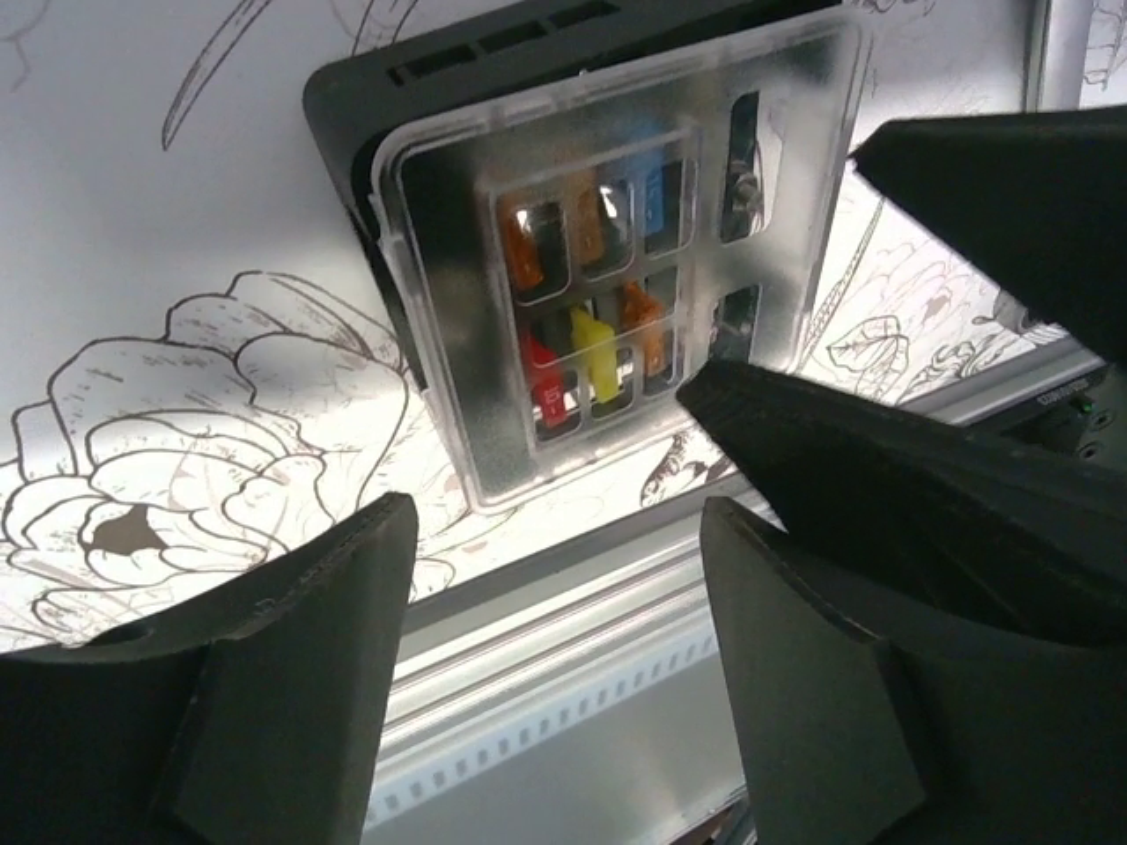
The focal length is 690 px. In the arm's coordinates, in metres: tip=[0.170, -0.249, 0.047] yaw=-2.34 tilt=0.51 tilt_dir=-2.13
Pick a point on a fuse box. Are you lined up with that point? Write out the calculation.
Fuse box: at (599, 264)
Where the gripper would land: (528, 497)
Gap right in the picture ≈ 0.017 m
Gap up in the picture ≈ 0.053 m
Picture right, in the arm's axes = (cos(yaw), sin(yaw)) = (cos(-2.34), sin(-2.34)) = (-0.696, -0.718)
Picture up, in the arm's axes = (-sin(yaw), cos(yaw)) = (0.718, -0.696)
Move = gap right × picture right + gap up × picture up = 0.017 × (-0.696, -0.718) + 0.053 × (0.718, -0.696) = (0.026, -0.049) m
Target = tip + move = (0.170, -0.249) + (0.026, -0.049) = (0.196, -0.298) m
Distance to move = √(0.026² + (-0.049)²) = 0.055 m
Lined up (within 0.02 m)? 0.055 ≥ 0.02, so no
